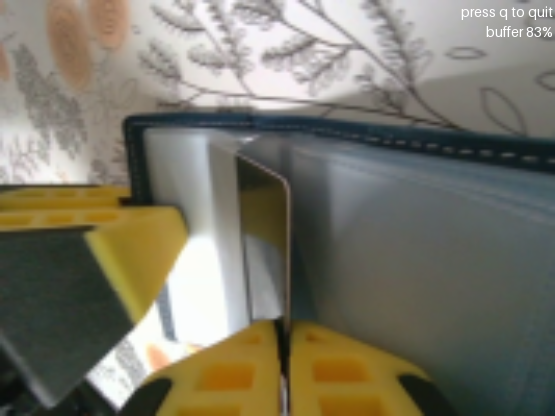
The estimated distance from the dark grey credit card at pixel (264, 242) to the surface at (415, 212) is 47 millimetres.
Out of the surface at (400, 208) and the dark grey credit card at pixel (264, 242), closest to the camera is the surface at (400, 208).
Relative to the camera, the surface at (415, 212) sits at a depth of 72 millimetres.
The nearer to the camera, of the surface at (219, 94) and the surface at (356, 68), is the surface at (356, 68).
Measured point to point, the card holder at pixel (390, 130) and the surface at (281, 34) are 38 millimetres apart.
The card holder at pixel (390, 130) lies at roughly 76 millimetres from the camera.
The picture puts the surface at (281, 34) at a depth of 87 millimetres.
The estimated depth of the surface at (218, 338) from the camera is 148 millimetres.
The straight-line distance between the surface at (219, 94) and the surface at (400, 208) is 67 millimetres.
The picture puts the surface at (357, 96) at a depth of 80 millimetres.
